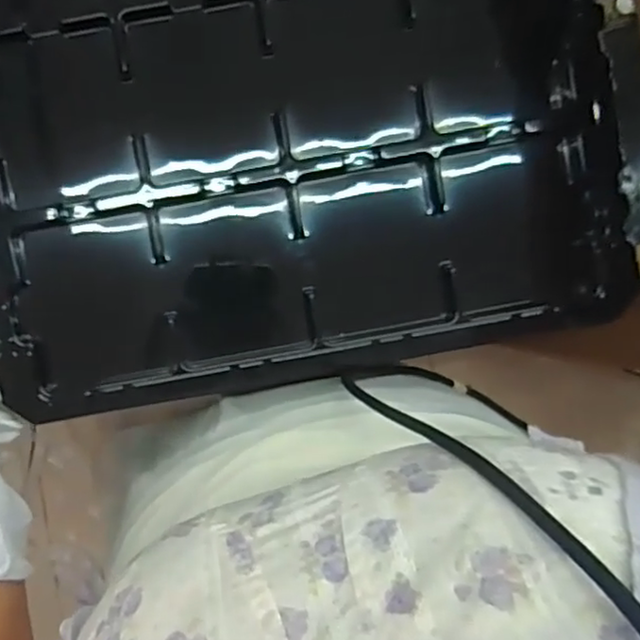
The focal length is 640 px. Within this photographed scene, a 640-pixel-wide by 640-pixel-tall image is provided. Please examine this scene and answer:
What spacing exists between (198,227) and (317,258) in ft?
0.237

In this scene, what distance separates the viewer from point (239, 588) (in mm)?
227

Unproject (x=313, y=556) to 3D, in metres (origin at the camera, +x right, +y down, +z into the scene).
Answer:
(-0.005, 0.085, 0.233)

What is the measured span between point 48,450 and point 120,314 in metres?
0.988

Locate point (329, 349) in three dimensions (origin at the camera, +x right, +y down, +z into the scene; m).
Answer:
(0.002, 0.017, 0.378)

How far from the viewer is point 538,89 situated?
1.397ft

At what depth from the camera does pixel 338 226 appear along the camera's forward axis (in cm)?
38.5

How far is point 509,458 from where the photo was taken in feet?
0.832

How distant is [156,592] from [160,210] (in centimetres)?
21.2

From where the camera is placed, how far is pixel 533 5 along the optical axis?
41.2 centimetres

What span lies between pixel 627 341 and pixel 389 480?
65.7 centimetres

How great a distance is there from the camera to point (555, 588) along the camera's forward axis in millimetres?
210

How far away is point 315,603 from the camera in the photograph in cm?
22.0

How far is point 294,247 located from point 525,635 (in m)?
0.239

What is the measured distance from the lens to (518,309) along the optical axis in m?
0.398

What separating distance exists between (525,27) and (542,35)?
14 millimetres

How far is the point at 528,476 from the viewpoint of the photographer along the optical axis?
0.798ft

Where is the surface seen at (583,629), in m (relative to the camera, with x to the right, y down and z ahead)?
(0.073, 0.090, 0.202)
